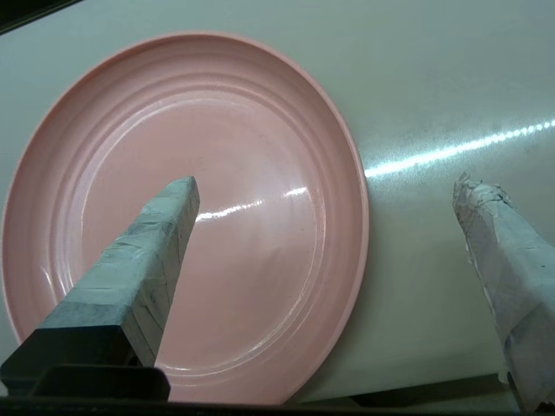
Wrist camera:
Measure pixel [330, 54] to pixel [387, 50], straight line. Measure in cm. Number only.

2.9

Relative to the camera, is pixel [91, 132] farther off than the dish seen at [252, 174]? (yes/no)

Yes.

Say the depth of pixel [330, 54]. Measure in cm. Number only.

19.2

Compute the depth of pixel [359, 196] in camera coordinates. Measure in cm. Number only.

15.9

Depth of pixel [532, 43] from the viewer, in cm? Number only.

16.3

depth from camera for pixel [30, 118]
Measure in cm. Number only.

24.7

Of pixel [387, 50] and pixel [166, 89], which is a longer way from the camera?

pixel [166, 89]

